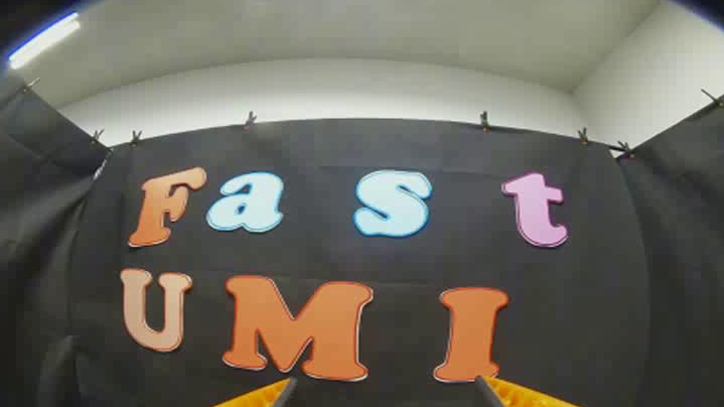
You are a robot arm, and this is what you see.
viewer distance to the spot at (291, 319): 69 centimeters
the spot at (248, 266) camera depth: 75 centimeters
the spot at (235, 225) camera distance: 78 centimeters
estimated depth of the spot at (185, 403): 63 centimeters
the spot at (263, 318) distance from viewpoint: 69 centimeters
